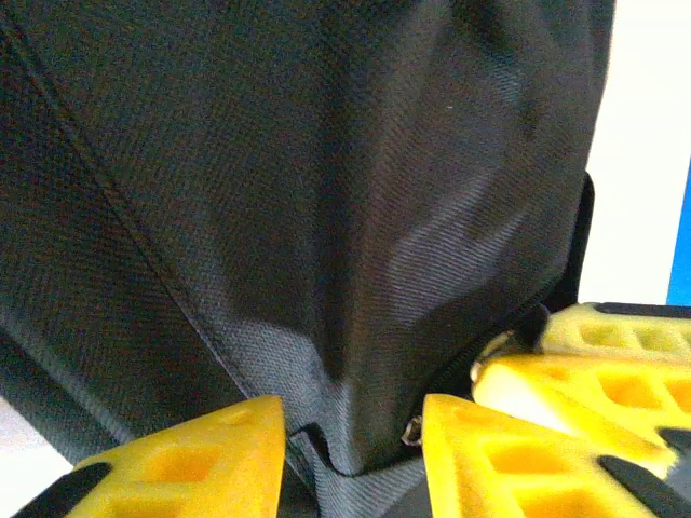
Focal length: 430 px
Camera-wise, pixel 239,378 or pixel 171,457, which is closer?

Pixel 171,457.

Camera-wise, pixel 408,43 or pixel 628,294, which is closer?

Pixel 408,43.

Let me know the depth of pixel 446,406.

8.2 cm.

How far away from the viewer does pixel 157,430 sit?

9.7 cm.

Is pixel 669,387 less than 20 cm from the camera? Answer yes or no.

Yes.

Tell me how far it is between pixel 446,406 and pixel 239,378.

5.0 cm.

